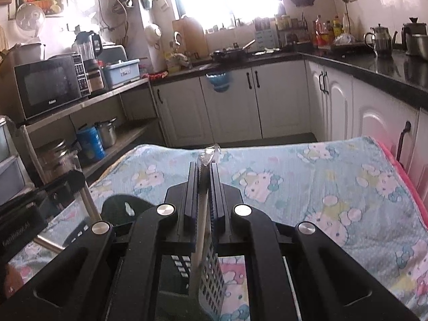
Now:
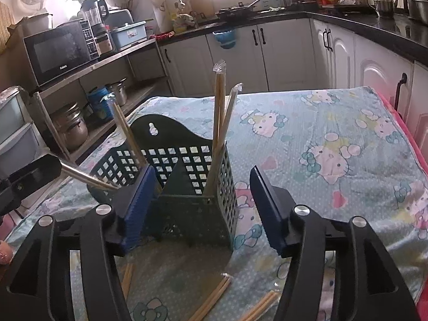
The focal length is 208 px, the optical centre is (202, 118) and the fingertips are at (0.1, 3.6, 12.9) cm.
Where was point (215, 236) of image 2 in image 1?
[198, 318]
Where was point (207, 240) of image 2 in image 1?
[190, 319]
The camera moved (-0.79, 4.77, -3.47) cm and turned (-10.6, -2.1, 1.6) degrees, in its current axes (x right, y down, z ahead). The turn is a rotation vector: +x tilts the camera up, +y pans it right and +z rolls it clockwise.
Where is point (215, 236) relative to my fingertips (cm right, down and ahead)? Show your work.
In image 1: (198, 318)
Lens distortion: too large to triangulate
Estimated depth ≈ 21.7 cm
Right of the camera ≈ 1.6 cm
Down from the camera ≈ 14.0 cm
Offset = (right, down, depth) − fingertips = (1.6, 14.0, 21.7) − (0.1, 3.6, 12.9) = (1.5, 10.4, 8.8) cm
Between the fingers? no
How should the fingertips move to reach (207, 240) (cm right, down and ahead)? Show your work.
In image 1: (190, 319)
Lens distortion: too large to triangulate
Estimated depth ≈ 22.9 cm
Right of the camera ≈ 0.7 cm
Down from the camera ≈ 15.3 cm
Offset = (right, down, depth) − fingertips = (0.7, 15.3, 22.9) − (0.1, 3.6, 12.9) = (0.6, 11.7, 10.0) cm
Between the fingers? no
